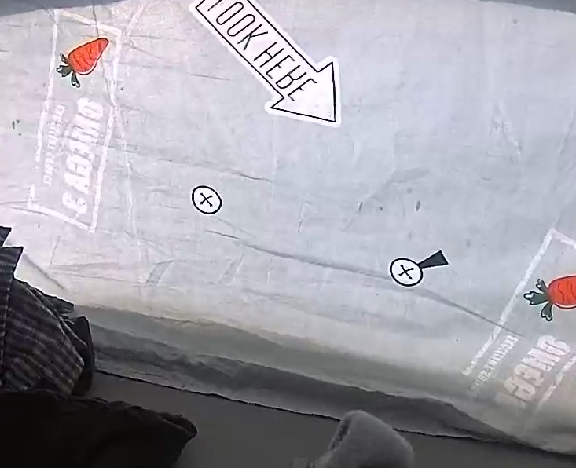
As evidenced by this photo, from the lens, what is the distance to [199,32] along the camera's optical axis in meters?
0.462

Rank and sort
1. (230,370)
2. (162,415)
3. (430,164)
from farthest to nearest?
(230,370)
(430,164)
(162,415)

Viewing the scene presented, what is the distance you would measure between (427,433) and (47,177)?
446mm

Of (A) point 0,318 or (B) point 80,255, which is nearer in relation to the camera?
(A) point 0,318

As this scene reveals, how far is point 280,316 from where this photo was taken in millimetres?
550

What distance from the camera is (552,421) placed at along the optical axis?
470mm

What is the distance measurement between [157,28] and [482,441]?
1.493 ft

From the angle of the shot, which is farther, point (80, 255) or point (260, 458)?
point (80, 255)

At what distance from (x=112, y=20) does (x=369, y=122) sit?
0.241m

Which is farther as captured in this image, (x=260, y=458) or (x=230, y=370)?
(x=230, y=370)

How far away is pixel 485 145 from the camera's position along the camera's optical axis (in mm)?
428

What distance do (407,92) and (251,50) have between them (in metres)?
0.127

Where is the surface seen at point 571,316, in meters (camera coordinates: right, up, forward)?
(0.234, -0.062, 0.442)

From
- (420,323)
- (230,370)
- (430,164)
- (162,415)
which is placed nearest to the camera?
(162,415)

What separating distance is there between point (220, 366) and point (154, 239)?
14.0 cm

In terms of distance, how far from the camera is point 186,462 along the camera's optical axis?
0.451 m

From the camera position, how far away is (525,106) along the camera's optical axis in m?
0.405

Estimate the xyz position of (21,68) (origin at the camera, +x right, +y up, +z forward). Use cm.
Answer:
(-26.2, 17.2, 52.4)

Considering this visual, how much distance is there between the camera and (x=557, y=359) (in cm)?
45.8

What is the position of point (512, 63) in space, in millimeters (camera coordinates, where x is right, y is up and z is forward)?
(161, 131, 397)

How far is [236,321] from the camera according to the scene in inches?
22.41

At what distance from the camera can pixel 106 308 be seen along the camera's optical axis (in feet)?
2.008

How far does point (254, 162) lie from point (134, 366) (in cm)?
24.6
